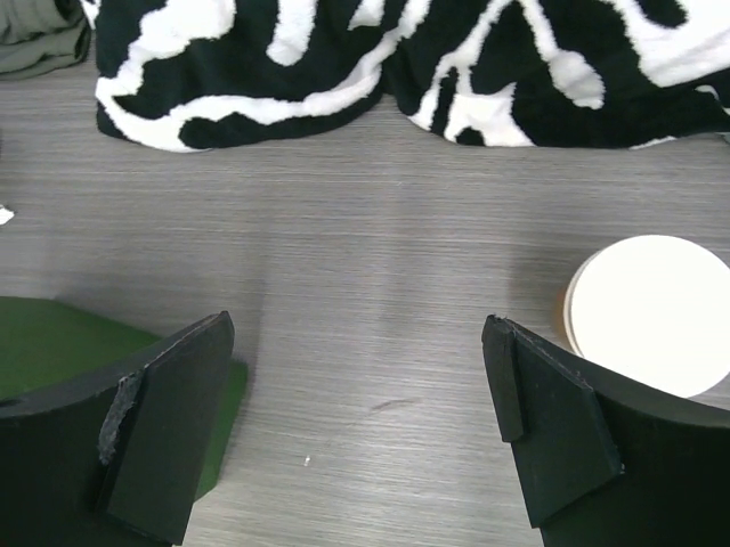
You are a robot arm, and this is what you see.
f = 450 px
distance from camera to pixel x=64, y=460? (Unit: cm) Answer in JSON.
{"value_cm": 6.7}
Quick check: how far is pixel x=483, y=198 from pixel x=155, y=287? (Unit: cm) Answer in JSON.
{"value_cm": 29.7}
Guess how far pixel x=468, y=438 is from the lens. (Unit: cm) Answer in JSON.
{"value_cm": 34.7}
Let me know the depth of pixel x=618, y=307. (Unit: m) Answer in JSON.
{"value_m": 0.246}
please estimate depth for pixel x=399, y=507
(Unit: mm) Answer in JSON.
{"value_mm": 350}
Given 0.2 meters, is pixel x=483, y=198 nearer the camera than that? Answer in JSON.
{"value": false}
